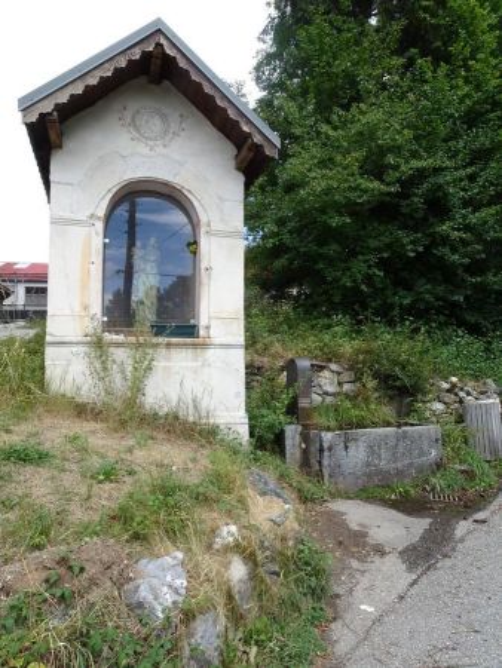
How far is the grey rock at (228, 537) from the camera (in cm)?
366.7
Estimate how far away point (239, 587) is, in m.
3.49
